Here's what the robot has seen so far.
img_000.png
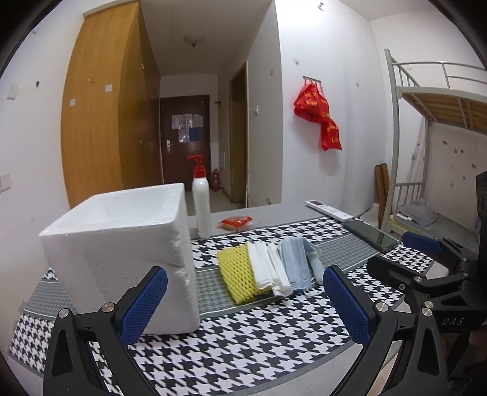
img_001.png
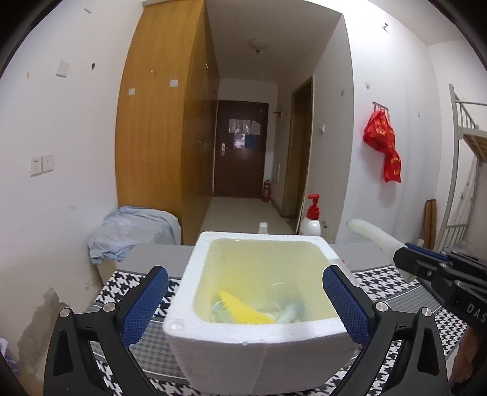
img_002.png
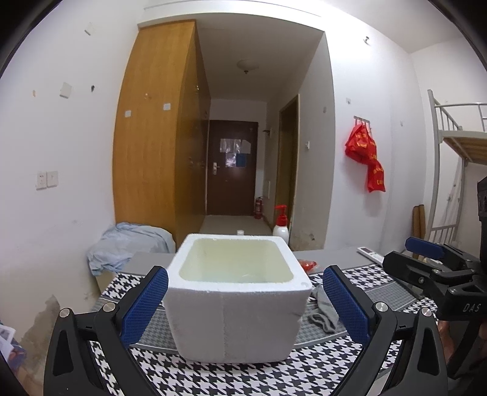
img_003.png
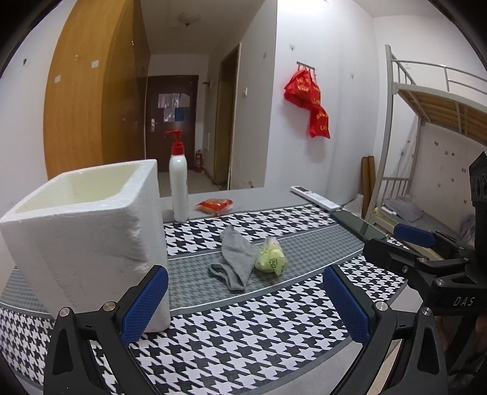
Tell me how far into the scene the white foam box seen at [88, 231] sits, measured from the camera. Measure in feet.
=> 0.3 ft
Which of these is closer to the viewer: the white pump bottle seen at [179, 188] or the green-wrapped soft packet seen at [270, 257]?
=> The green-wrapped soft packet
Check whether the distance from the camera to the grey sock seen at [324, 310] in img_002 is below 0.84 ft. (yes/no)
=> No
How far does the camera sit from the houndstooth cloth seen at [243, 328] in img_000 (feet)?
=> 0.7 ft
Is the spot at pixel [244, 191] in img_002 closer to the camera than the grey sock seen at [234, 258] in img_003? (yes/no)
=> No
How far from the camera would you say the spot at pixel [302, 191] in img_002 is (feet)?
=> 6.7 ft
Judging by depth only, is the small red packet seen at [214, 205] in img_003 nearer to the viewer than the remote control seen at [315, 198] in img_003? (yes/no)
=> Yes
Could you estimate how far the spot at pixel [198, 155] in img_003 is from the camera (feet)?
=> 11.8 ft
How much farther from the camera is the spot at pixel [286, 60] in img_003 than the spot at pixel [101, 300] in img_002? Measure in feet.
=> 2.6 ft
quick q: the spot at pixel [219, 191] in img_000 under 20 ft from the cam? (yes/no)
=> Yes
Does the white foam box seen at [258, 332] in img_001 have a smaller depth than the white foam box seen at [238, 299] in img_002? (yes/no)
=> Yes
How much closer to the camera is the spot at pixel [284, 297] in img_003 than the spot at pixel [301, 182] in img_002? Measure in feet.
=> 6.0 ft
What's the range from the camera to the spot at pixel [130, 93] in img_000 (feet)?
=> 4.0 ft
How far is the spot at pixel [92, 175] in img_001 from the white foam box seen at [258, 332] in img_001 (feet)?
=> 4.5 ft
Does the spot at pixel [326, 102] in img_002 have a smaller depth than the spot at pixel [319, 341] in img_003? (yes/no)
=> No
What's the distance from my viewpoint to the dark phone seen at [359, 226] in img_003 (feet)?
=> 1.4 ft
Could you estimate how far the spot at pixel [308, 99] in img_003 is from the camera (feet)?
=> 4.0 ft
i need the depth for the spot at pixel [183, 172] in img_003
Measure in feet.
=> 1.2 ft
